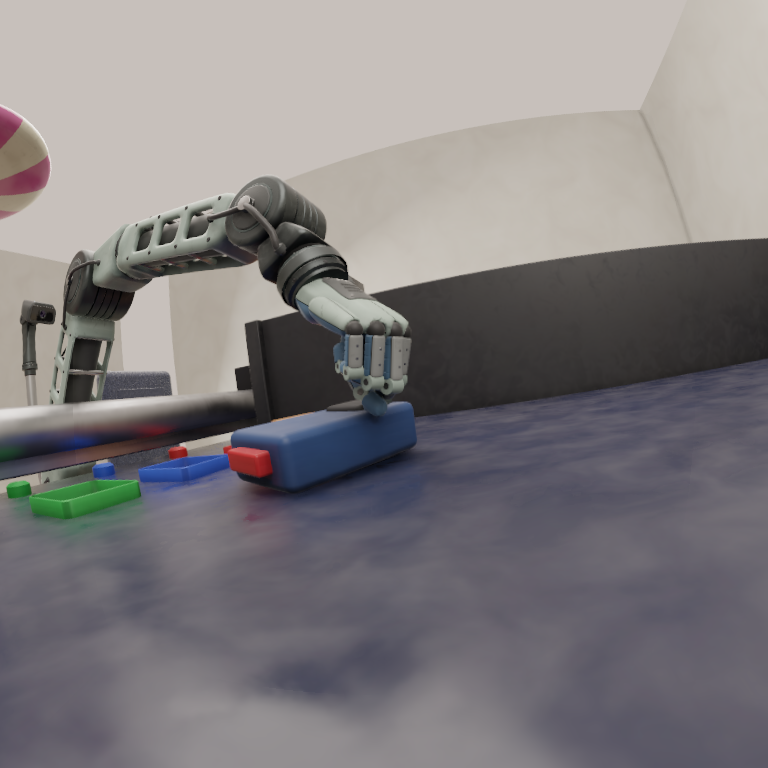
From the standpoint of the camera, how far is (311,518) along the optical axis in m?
0.208

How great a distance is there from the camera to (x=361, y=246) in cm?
302.9

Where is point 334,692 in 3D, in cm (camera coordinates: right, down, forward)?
(-1.1, 6.8, 6.8)

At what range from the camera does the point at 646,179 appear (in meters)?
2.372

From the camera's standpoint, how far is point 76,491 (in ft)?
1.018

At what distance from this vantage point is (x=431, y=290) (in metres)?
0.782

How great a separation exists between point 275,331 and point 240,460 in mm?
641

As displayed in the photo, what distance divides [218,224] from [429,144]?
3129mm

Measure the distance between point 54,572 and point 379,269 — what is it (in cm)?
303.0

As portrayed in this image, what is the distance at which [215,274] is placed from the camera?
3434mm

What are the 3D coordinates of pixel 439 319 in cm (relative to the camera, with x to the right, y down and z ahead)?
(11.1, -12.9, 78.0)

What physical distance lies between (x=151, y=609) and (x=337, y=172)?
3.538 m

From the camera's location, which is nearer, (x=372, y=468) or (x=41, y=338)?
(x=372, y=468)

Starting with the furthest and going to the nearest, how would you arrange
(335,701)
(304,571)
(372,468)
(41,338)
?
1. (41,338)
2. (372,468)
3. (304,571)
4. (335,701)

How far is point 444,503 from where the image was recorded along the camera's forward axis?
0.660ft

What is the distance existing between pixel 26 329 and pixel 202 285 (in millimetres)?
2926

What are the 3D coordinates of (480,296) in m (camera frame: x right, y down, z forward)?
(0.191, -0.173, 0.756)

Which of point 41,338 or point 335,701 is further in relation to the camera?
point 41,338

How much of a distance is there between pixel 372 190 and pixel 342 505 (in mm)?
3225

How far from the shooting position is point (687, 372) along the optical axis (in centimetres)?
64.0

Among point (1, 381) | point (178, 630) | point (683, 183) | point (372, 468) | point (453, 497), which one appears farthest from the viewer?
point (1, 381)

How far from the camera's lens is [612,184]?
2460 mm

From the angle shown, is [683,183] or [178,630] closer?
[178,630]
